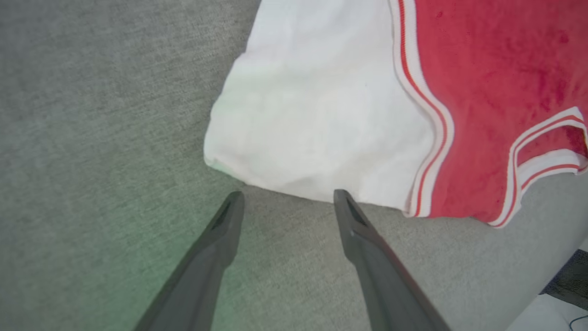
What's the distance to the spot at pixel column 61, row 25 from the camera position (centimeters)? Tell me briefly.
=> About 8.9 cm.
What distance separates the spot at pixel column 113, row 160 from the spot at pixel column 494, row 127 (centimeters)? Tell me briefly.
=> Approximately 22.0 cm.
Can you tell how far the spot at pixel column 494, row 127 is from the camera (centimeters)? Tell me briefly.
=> Maybe 14.7 cm.
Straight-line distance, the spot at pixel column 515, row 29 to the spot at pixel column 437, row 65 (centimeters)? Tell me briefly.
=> Straight line: 8.6 cm.
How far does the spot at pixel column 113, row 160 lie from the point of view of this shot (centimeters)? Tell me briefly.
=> The camera is 9.2 cm from the spot at pixel column 113, row 160.
